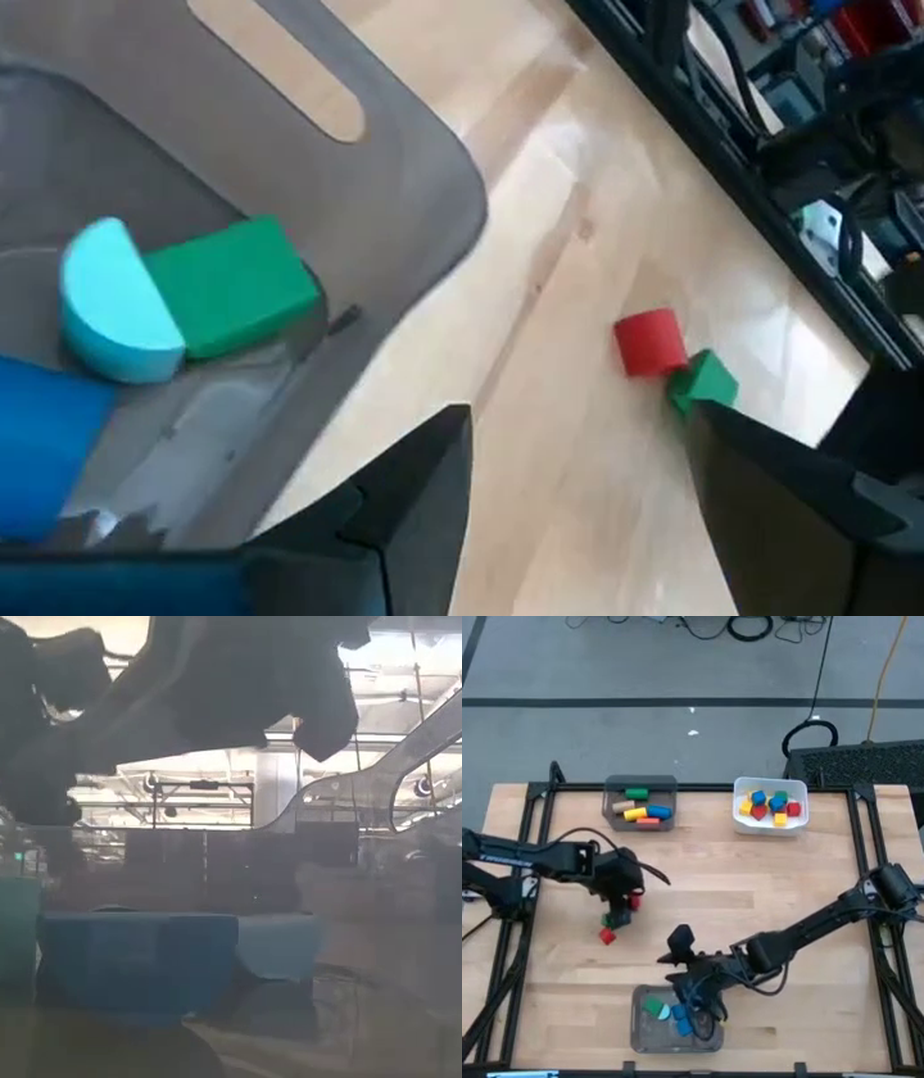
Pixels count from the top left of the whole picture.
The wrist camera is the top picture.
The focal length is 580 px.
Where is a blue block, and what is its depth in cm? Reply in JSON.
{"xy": [16, 438], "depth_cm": 11.9}
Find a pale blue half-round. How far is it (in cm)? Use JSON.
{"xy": [118, 306], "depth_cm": 13.2}
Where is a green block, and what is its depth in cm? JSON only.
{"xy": [707, 382], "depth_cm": 30.3}
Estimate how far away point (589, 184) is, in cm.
32.8
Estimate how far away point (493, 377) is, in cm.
23.9
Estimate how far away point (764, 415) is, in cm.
37.0
